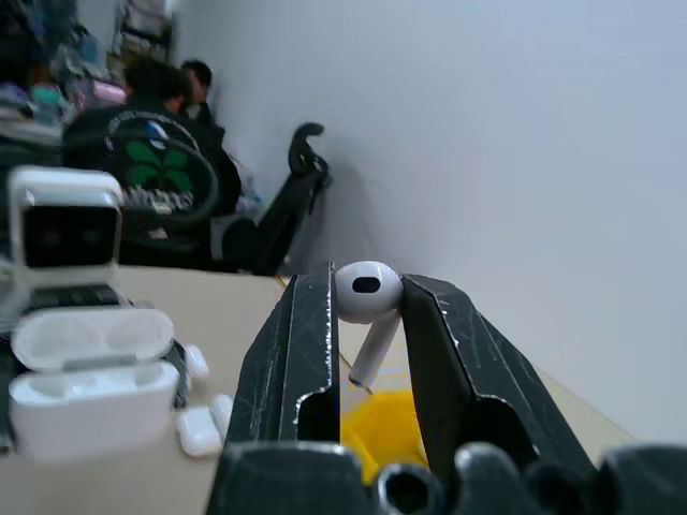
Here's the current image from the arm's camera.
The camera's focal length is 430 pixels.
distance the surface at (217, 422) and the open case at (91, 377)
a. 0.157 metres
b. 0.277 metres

b. 0.277 metres

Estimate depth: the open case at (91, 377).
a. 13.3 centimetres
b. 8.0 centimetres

a. 13.3 centimetres

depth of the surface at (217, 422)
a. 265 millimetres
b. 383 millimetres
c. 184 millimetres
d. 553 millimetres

b. 383 millimetres

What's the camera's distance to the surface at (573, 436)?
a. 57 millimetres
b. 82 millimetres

a. 57 millimetres

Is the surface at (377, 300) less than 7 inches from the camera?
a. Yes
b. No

a. Yes

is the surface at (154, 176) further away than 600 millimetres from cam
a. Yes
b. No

a. Yes

